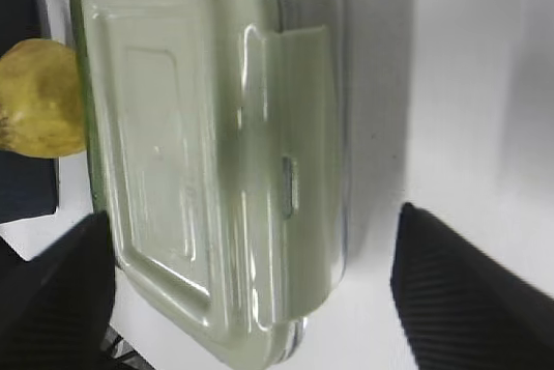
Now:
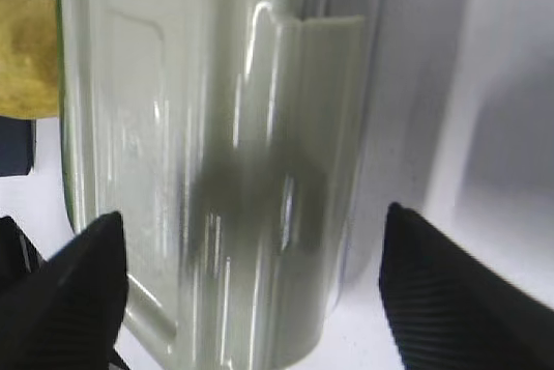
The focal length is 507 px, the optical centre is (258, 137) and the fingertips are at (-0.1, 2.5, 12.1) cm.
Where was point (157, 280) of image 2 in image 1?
[188, 263]
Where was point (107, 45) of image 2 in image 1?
[128, 74]
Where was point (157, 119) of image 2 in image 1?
[176, 127]
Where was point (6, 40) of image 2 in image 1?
[32, 89]
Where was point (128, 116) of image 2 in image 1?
[152, 129]
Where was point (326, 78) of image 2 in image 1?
[305, 76]
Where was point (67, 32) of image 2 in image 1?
[94, 69]
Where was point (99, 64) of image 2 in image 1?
[123, 91]
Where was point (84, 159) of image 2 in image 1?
[115, 174]
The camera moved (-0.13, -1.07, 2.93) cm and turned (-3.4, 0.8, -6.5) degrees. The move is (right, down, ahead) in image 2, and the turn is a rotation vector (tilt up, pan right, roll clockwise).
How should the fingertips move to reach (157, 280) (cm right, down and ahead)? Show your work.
Match in image 1: (188, 263)
Lens distortion: small
Without the rotation = (188, 263) rotated by (3.4, -0.8, 6.5) degrees = (170, 223)
Parallax in y = 223 − 280 = -57 px
Pixels from centre = 223 − 137 = 86 px
Depth = (focal length × move down − pixels from centre × move ahead) ÷ parallax = (507 × (-1.07) − 86 × 2.93) ÷ (-57) = (-542.49 − 251.98) ÷ (-57) = -794.47 ÷ (-57) = 13.9 cm
Right of the camera = (x − centre x) × depth ÷ focal length = (157 − 258) × 13.9 ÷ 507 = -2.8 cm
Down from the camera = (y − centre y) × depth ÷ focal length = (280 − 137) × 13.9 ÷ 507 = 3.9 cm
From the fingertips = (right, down, depth) − fingertips = (-2.8, 3.9, 13.9) − (-0.1, 2.5, 12.1) = (-2.7, 1.4, 1.8) cm
Is that point where the fingertips would close? no
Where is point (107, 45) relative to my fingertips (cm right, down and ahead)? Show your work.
Match in image 1: (128, 74)
Lens distortion: small
Without the rotation = (128, 74) rotated by (3.4, -0.8, 6.5) degrees = (129, 28)
Parallax in x = 129 − 107 = 22 px
Pixels from centre = 129 − 258 = -129 px
Depth = (focal length × move right − pixels from centre × move ahead) ÷ parallax = (507 × (-0.13) − (-129) × 2.93) ÷ 22 = (-65.91 − (-377.97)) ÷ 22 = 312.06 ÷ 22 = 14.2 cm
Right of the camera = (x − centre x) × depth ÷ focal length = (107 − 258) × 14.2 ÷ 507 = -4.2 cm
Down from the camera = (y − centre y) × depth ÷ focal length = (45 − 137) × 14.2 ÷ 507 = -2.6 cm
From the fingertips = (right, down, depth) − fingertips = (-4.2, -2.6, 14.2) − (-0.1, 2.5, 12.1) = (-4.1, -5.1, 2.1) cm
Is that point where the fingertips would close? no
